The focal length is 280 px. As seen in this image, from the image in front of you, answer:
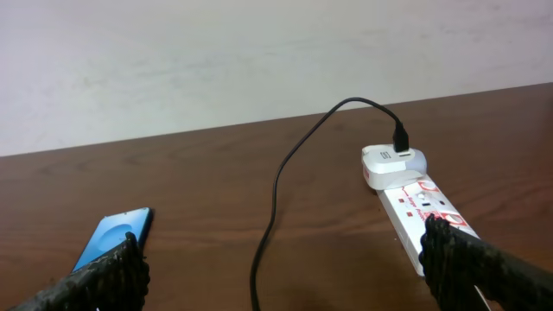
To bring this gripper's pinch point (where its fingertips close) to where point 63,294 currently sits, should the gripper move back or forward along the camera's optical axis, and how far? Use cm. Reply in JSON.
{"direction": "back", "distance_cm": 3.1}

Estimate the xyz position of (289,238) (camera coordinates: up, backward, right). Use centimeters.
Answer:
(-9.8, -32.3, 1.8)

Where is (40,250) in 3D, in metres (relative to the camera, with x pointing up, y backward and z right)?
(-0.129, -0.370, -0.312)

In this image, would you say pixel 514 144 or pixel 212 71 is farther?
pixel 212 71

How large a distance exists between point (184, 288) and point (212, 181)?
188mm

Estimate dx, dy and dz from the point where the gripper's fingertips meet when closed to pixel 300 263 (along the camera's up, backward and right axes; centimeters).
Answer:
(-7.9, -19.8, 2.8)

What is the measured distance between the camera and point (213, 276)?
29.5cm

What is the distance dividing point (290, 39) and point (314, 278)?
0.441 metres

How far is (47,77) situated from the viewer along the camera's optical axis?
23.59 inches

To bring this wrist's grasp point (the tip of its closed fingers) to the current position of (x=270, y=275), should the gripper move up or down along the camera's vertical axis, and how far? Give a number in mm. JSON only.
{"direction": "down", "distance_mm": 89}

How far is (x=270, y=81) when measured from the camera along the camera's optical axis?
59.0 centimetres

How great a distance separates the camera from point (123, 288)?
0.281 feet

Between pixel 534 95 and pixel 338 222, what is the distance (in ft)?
1.672

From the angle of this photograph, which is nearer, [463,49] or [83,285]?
[83,285]

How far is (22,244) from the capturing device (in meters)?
0.388

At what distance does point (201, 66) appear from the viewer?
0.578 metres

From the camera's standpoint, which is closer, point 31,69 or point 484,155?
point 484,155

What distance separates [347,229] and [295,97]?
35.5cm

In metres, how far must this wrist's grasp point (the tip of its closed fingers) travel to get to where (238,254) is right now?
0.236

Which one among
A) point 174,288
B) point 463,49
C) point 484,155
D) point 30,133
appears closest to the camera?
point 174,288

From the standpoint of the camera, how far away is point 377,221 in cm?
32.4

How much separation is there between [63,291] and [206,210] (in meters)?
0.333

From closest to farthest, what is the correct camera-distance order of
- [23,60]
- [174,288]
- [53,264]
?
[174,288], [53,264], [23,60]

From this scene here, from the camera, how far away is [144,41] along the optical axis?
1.826 ft

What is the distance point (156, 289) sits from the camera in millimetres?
291

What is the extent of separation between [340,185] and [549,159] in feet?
0.908

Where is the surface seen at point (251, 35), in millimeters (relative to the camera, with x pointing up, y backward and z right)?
(231, -545, -45)
